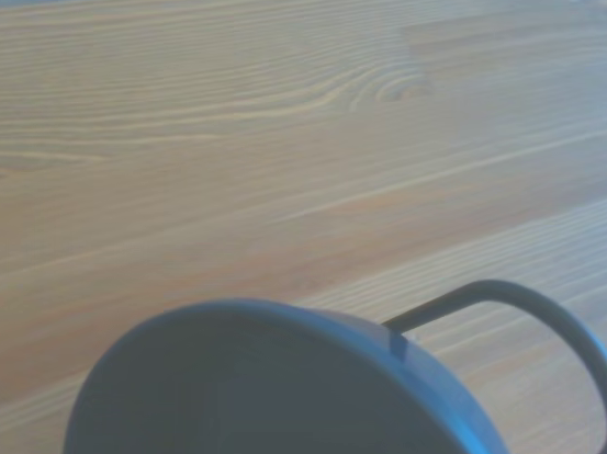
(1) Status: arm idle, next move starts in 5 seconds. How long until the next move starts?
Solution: 5 seconds
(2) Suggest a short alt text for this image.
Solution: Dark rounded object over wood-grain surface
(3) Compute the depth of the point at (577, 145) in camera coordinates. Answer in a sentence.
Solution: The distance from the camera to the point at (577, 145) is 37 centimetres.
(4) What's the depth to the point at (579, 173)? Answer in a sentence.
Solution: The point at (579, 173) has a depth from the camera of 36 centimetres.
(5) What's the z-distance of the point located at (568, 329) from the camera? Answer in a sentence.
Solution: Along the camera's viewing axis, the point located at (568, 329) is 31 centimetres out.
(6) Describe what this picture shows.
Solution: A dark, rounded object with a thin curved piece beside it is seen at the bottom of the view, against a light brown wood-grain surface.
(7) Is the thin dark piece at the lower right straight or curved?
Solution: Curved
